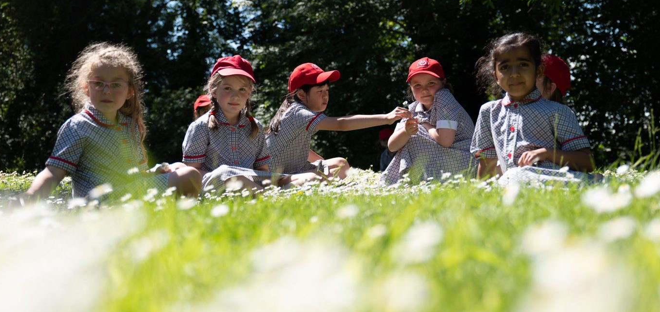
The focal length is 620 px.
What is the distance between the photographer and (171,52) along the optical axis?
20.9 metres

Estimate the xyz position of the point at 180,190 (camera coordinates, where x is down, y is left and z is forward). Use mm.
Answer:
(283, 1240, 5128)

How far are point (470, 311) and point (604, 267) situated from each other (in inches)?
11.8

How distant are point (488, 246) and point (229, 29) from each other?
69.9ft

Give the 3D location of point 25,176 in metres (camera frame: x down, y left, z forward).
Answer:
(0.44, 6.73, 13.60)

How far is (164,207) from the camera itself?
10.7 feet

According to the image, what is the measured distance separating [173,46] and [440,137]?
52.8ft

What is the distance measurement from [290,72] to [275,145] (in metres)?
9.81

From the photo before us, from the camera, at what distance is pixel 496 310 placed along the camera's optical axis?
4.23 feet

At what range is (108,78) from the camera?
5010 mm

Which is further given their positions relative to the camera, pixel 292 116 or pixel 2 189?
pixel 2 189

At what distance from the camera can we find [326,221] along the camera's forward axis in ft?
8.08

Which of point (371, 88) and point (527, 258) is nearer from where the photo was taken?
point (527, 258)

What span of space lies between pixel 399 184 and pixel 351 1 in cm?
1163

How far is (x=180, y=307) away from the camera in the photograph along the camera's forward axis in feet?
4.58

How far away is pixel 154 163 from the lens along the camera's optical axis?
18135mm

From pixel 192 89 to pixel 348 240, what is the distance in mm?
19004

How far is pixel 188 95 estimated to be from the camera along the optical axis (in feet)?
60.9

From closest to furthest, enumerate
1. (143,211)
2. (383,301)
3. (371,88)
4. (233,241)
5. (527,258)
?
(383,301), (527,258), (233,241), (143,211), (371,88)

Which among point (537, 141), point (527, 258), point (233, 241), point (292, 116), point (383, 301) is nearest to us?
point (383, 301)

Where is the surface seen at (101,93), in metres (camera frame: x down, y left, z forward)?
(-0.51, 1.85, 4.99)

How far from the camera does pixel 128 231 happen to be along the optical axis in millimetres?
1981

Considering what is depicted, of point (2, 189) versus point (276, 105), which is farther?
point (276, 105)
